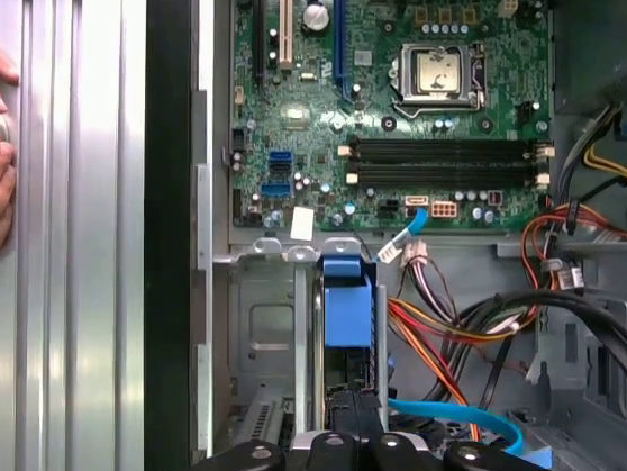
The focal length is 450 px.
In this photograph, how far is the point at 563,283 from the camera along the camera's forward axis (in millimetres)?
307

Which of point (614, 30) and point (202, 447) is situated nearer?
point (202, 447)

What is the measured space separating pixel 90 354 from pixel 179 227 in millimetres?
237

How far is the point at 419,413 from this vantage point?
0.246m

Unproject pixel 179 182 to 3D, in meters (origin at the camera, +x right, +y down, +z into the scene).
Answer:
(-0.056, -0.022, 0.186)

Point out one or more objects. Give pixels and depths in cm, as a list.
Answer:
- blue carrier [346,304]: 20.1 cm

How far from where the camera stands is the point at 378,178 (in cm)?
33.8

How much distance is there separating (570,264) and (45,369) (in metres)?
0.409

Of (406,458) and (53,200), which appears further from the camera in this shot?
(53,200)

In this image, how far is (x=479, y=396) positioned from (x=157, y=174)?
11.59 inches

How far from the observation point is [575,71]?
324 millimetres

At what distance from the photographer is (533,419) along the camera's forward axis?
343mm

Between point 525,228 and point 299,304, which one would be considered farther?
point 525,228

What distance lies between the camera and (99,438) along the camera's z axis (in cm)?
35.9

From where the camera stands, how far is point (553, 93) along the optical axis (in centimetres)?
35.1

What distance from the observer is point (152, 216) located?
186 millimetres

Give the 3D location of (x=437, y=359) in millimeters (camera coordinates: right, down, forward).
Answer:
(81, 81, 287)

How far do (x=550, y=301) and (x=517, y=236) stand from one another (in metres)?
0.086
